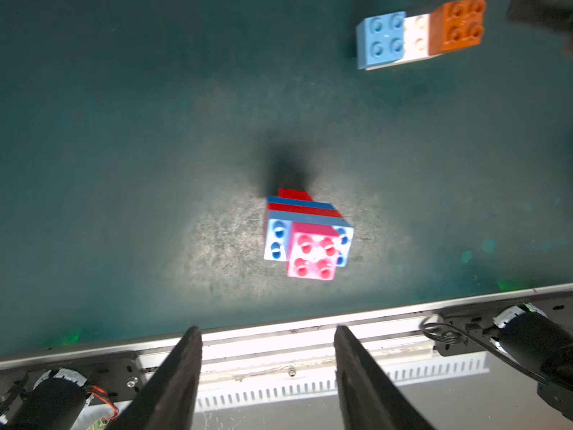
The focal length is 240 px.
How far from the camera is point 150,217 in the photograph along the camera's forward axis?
256mm

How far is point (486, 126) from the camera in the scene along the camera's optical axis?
0.268m

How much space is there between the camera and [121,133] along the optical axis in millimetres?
228

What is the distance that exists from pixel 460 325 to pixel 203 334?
1.096 feet

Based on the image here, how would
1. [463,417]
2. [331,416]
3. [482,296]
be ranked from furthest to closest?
1. [463,417]
2. [331,416]
3. [482,296]

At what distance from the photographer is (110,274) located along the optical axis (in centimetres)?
27.2

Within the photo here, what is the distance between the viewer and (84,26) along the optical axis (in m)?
0.199

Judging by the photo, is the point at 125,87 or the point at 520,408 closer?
the point at 125,87

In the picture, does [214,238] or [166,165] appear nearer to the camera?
[166,165]

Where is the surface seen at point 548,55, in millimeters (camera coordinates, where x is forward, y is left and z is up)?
(254, -254, 146)

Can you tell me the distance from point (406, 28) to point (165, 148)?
239 mm

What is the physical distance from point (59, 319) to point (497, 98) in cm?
54.9

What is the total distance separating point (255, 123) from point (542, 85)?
29.1cm

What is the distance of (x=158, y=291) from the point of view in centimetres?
28.4

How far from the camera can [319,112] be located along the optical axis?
24.4cm

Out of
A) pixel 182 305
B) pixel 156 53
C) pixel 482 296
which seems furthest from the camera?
pixel 482 296

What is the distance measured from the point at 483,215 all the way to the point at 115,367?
0.500m

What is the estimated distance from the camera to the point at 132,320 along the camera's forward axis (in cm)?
29.3

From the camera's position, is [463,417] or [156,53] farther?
[463,417]

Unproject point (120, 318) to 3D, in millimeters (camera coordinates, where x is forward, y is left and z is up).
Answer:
(290, 209, -122)

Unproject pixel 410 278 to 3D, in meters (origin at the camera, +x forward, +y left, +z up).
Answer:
(0.316, -0.152, -0.073)

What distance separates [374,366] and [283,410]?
361 millimetres

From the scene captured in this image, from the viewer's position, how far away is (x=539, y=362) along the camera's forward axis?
0.961 feet
